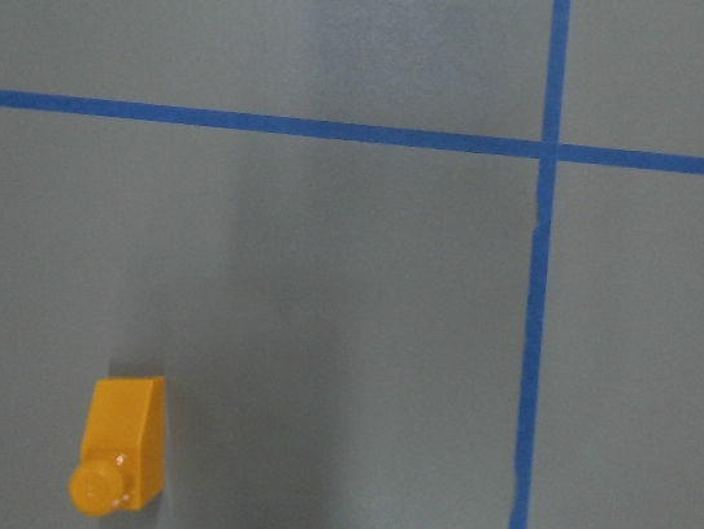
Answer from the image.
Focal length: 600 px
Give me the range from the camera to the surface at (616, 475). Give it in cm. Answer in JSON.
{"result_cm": 33.3}

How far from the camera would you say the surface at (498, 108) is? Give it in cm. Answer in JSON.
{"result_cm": 35.0}

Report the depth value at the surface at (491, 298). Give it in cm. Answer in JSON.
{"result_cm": 34.2}

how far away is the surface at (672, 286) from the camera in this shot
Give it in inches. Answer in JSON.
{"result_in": 13.4}

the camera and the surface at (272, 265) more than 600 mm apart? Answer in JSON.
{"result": false}

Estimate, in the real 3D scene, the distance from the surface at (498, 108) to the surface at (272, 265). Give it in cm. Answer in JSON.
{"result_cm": 15.9}

